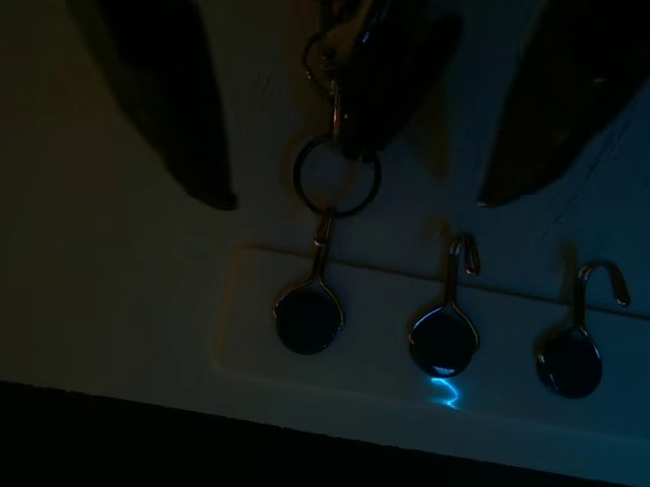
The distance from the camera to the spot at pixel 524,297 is 12.8 cm.
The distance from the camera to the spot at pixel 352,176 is 12.1 cm.
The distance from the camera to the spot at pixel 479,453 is 12.6 cm.
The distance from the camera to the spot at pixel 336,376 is 12.5 cm.
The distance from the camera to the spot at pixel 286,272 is 12.4 cm.
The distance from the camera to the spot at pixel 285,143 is 11.9 cm.
